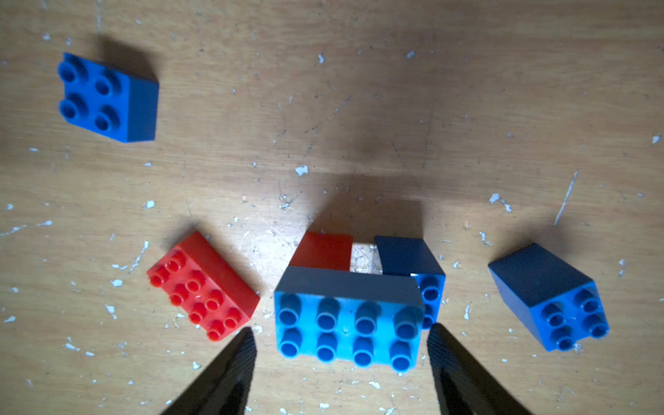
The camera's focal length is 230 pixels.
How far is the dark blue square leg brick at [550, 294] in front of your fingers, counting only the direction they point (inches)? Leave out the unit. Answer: 1.0
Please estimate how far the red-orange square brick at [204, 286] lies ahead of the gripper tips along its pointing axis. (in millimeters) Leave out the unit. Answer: 47
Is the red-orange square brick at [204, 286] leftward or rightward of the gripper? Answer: left
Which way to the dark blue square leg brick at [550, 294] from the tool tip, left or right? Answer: right
